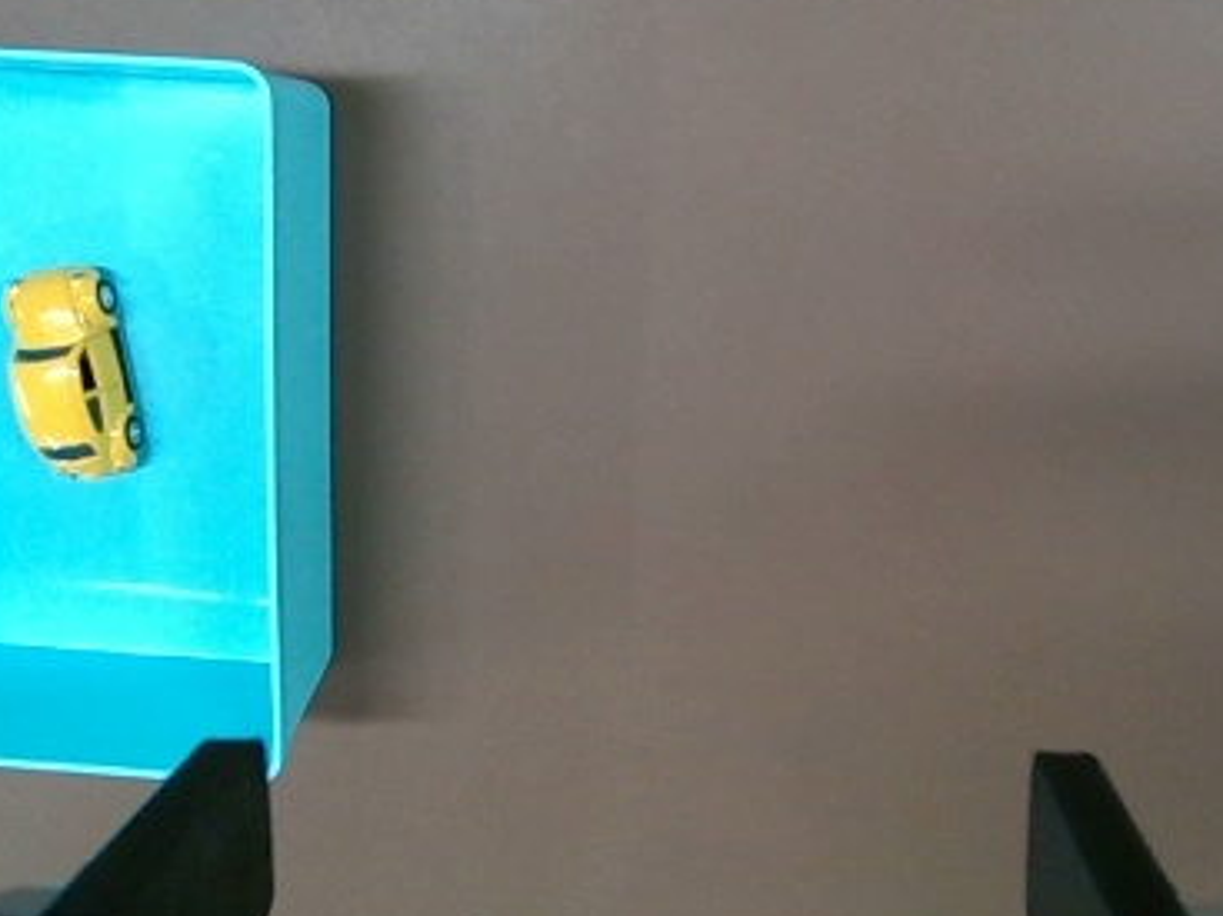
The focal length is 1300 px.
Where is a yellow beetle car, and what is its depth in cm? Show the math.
Location: (74, 404)
Opposite edges: (49, 272), (91, 478)
Apparent size = √((91 - 49)² + (478 - 272)²) = 210 px
Physical size ≈ 10.1 cm
Distance = focal length × physical size / apparent size = 1300 × 10.1 / 210 = 62.5 cm
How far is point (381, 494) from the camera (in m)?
0.652
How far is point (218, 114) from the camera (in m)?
0.620
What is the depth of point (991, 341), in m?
0.631
